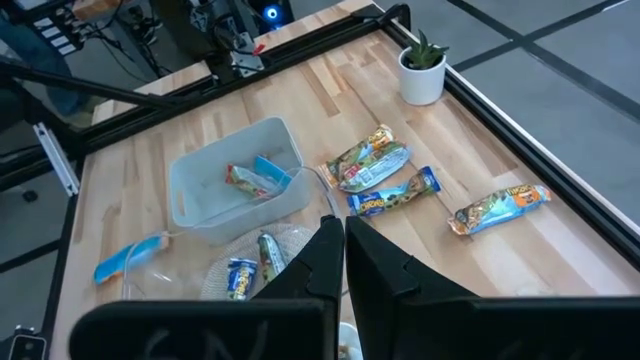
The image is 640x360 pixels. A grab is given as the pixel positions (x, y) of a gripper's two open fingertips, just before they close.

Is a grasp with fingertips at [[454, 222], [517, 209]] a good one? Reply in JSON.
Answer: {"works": false, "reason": "too_narrow"}

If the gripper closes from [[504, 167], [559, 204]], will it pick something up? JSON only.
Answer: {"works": false, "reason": "slips"}

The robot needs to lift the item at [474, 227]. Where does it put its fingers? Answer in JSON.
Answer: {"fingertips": [[478, 193], [502, 233]]}

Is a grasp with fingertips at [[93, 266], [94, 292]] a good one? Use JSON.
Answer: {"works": false, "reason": "misses"}

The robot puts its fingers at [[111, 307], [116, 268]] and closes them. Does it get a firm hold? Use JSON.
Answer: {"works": false, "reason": "finger_hits_object"}

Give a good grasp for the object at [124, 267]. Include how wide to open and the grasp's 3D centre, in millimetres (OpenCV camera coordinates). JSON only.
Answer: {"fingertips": [[133, 240], [140, 273]], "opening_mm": 68, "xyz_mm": [-287, 125, 514]}

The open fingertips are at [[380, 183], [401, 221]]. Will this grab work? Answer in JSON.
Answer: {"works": true}

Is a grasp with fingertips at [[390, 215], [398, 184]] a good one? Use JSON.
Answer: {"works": false, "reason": "slips"}

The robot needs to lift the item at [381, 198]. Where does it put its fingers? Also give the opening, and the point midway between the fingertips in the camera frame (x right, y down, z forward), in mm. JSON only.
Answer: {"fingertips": [[387, 185], [403, 214]], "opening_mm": 54, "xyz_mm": [110, 31, 465]}

